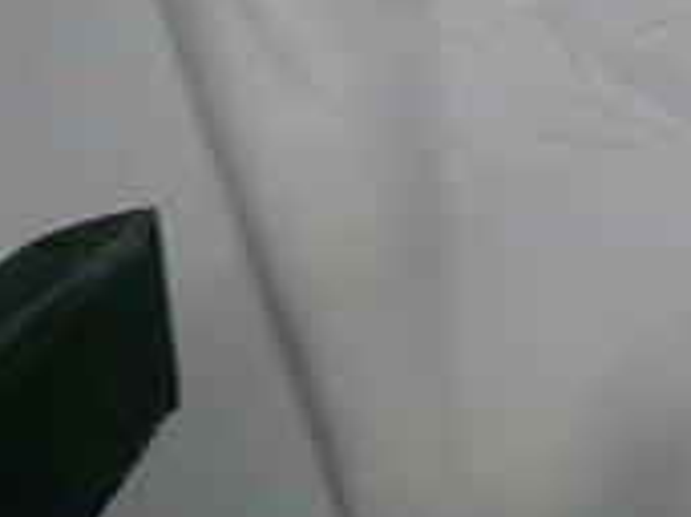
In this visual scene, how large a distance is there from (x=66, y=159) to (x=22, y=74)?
25mm

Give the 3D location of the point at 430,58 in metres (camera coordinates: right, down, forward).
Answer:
(0.019, -0.045, 0.196)

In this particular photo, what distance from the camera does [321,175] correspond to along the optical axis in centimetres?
17.7

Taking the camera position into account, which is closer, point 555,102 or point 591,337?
point 591,337

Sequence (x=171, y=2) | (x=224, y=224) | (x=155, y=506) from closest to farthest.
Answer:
1. (x=155, y=506)
2. (x=224, y=224)
3. (x=171, y=2)

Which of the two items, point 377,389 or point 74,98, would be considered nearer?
point 377,389

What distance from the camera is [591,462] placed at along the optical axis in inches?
5.75

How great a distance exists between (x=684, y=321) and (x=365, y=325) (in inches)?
2.40

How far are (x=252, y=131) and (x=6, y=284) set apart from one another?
0.109 m

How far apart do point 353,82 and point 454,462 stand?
0.086m

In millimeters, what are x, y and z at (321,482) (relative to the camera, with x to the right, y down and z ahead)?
(-3, 35, 145)

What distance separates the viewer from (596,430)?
149 mm

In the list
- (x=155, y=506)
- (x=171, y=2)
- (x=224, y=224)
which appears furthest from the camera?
(x=171, y=2)

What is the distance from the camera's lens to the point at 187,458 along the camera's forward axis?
14.6cm

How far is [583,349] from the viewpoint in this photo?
0.517 ft

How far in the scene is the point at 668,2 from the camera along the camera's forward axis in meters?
0.213

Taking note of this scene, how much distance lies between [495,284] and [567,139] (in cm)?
4.2

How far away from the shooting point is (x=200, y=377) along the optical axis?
0.153 m

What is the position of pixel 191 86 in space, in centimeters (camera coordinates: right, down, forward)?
(-3.1, -3.6, 18.9)

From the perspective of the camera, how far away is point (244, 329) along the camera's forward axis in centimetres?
15.8

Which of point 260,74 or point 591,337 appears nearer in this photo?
point 591,337

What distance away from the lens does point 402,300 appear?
162mm

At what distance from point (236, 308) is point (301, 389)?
19 mm
